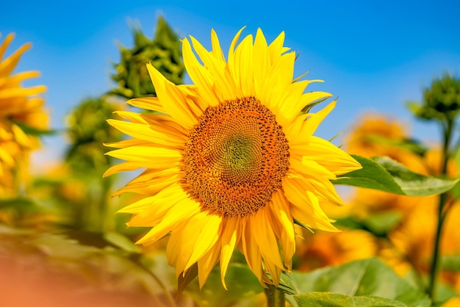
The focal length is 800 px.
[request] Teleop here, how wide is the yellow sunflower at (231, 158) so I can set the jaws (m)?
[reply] I'd put it at 0.195 m.
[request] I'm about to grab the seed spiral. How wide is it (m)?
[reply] Something like 0.080 m.
